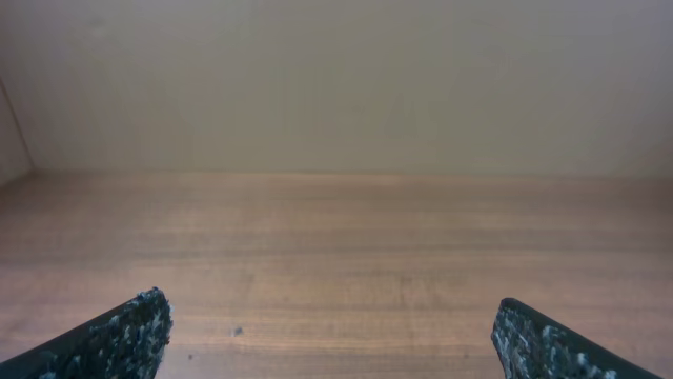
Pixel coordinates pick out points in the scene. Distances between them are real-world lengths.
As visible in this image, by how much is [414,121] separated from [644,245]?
37.0 centimetres

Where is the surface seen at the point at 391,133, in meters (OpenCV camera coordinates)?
(0.097, -0.102, 0.610)

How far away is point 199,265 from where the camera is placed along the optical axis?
15.65 inches

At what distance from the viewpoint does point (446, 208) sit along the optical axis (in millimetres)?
530

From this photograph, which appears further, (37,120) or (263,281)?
(37,120)

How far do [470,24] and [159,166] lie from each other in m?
0.591

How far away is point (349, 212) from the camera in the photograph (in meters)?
0.516

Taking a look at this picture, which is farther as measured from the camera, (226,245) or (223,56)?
(223,56)

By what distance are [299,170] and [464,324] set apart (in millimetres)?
404

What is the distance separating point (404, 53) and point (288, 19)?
0.624 ft

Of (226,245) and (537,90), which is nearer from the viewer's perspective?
(226,245)

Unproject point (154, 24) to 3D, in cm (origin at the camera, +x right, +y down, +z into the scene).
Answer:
(-28.6, -25.8, 52.6)

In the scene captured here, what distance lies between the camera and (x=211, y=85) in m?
0.569

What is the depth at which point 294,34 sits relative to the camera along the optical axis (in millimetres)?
536

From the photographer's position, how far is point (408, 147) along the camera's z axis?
0.623 meters

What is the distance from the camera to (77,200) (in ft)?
1.730

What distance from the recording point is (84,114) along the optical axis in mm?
587

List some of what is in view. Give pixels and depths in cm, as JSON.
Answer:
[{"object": "plain beige wall", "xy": [337, 74], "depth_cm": 56.4}]
